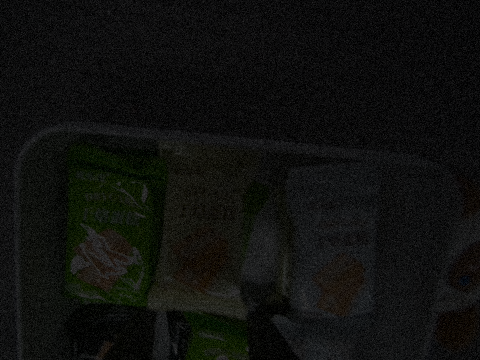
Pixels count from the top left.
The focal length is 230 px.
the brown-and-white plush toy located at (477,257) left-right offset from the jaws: 14.5 cm right
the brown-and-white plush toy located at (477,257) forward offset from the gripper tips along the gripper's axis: 3.5 cm
